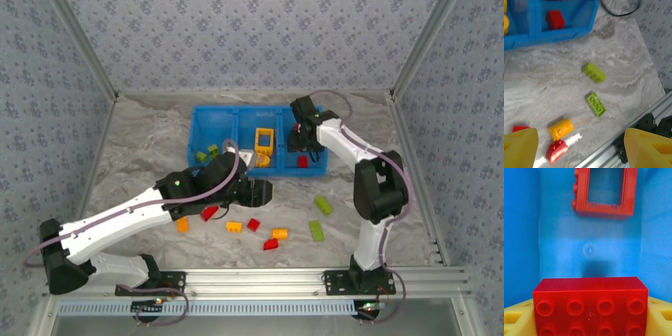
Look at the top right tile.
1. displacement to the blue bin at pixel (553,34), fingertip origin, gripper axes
Left: 2.4 inches / up: 1.6 inches / forward: 9.8 inches.
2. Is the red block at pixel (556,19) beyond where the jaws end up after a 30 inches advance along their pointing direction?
Nope.
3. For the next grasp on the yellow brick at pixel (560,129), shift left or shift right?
Left.
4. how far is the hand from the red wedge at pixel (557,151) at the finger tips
Approximately 8.6 inches.
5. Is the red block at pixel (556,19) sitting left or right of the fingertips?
Left.
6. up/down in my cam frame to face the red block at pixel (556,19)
Up.
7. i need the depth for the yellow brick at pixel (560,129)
Approximately 11.5 inches.
